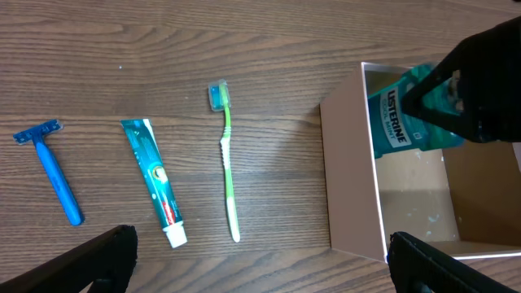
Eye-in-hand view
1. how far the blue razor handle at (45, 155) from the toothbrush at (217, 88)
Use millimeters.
Around 188 millimeters, point to point.
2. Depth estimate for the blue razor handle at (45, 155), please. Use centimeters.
Close to 25.8 centimeters.
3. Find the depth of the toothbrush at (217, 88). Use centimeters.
Depth: 31.5 centimeters.
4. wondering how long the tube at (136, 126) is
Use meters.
Around 0.142 meters, longest side.
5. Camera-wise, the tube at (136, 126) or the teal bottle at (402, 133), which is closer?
I'd say the teal bottle.
